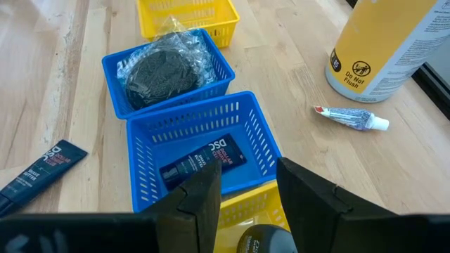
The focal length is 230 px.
Q: Would pushing the dark tube at (46, 171) toward the gripper mean moving it rightward in the camera's view?
A: yes
Q: If a hand at the photo's centre retreats from the yellow canister at (396, 31), does it go right or left?
A: left
Q: Which way should a wrist camera swing, right or left, to re-center its view from the dark tube at (46, 171) to the yellow canister at (396, 31)?
A: right
